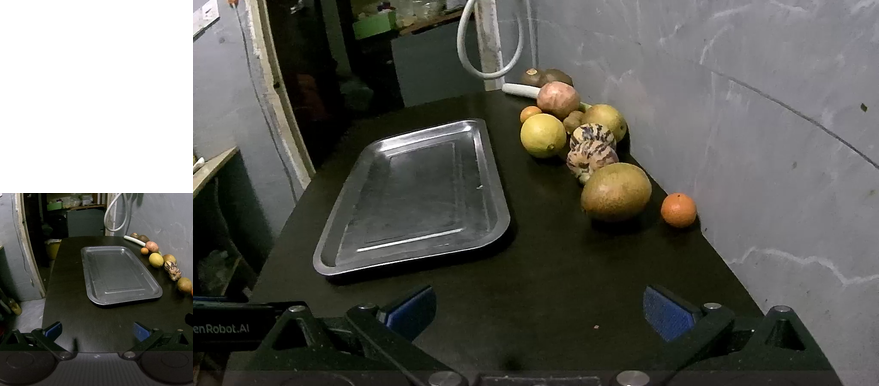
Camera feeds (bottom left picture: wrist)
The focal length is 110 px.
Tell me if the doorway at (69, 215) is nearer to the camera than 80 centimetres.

No

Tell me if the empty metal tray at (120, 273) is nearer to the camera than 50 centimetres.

Yes

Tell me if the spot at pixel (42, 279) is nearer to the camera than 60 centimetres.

No

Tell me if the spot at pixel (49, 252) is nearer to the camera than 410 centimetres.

Yes

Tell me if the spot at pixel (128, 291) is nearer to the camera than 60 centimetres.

Yes

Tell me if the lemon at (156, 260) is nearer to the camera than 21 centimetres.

No

